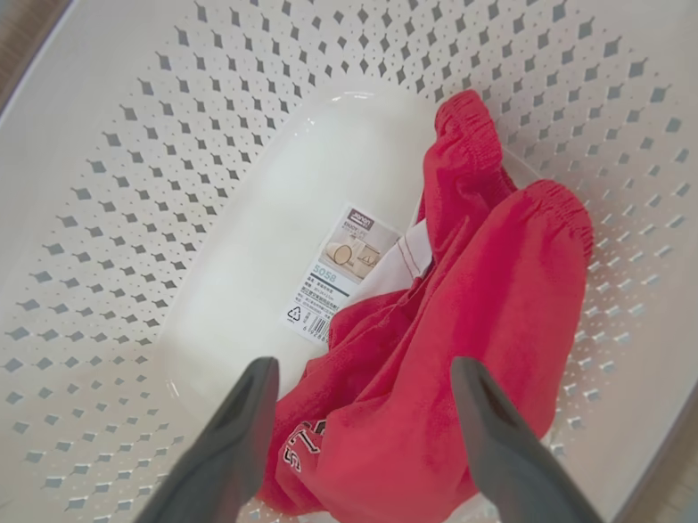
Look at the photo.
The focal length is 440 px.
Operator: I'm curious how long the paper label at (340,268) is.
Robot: About 3.4 inches.
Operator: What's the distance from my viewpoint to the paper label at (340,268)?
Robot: About 10.9 inches.
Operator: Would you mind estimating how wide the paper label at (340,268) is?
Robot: About 1.3 inches.
